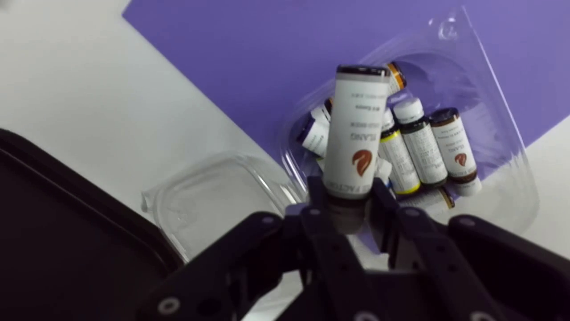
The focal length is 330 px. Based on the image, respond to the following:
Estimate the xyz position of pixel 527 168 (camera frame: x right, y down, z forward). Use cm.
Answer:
(21.8, 0.6, 29.6)

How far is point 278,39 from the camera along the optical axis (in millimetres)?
269

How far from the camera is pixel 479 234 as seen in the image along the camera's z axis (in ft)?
0.372

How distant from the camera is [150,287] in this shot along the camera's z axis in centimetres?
34.0

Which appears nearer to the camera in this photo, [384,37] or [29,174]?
[384,37]

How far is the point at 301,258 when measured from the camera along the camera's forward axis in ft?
0.374

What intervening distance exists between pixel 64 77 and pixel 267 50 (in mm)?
184

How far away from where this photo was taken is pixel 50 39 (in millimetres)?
280

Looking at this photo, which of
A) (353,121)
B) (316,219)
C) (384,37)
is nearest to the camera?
(316,219)

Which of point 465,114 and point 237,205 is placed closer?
point 465,114

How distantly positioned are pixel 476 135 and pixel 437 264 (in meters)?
0.240

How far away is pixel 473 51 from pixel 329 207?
200 mm

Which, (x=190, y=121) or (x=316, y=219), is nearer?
(x=316, y=219)

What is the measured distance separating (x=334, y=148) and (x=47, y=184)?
0.301 m

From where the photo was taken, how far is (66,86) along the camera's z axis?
0.293 meters

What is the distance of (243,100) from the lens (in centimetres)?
28.9

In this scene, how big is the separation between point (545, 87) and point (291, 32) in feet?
0.706

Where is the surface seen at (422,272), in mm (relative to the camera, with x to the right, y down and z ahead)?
(40, 32, 95)

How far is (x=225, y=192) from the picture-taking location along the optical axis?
0.324 m

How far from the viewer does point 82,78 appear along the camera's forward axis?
0.290 m

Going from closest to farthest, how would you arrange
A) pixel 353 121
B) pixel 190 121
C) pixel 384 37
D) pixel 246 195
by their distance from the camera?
1. pixel 353 121
2. pixel 384 37
3. pixel 190 121
4. pixel 246 195

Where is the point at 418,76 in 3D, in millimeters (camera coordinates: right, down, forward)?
(110, -71, 273)

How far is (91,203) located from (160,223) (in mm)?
68
